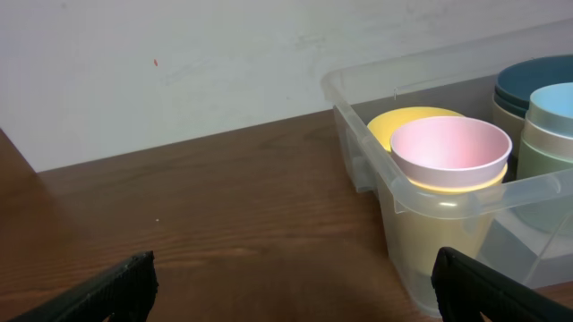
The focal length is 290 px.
### In the image from the wrist camera, what shift lines the gripper up on the blue bowl @ (534, 74)?
Options: right by 29.5 centimetres / up by 1.4 centimetres | left by 29.5 centimetres / up by 1.4 centimetres
right by 29.5 centimetres / up by 1.4 centimetres

### Alignment to the container @ (444, 77), two components please: lateral and vertical.
Options: right by 20.3 centimetres / up by 0.5 centimetres | left by 20.3 centimetres / up by 0.5 centimetres
right by 20.3 centimetres / up by 0.5 centimetres

### Gripper needs to go left or right to reach the yellow cup @ (389, 121)?
Options: left | right
right

### Work out how far the container @ (444, 77) is from the camera's viewpoint.
Options: 61.7 centimetres | 37.7 centimetres
37.7 centimetres

### Still short of the blue bowl @ (534, 74) after the jaws advance 15 centimetres straight ahead?
Options: No | Yes
Yes

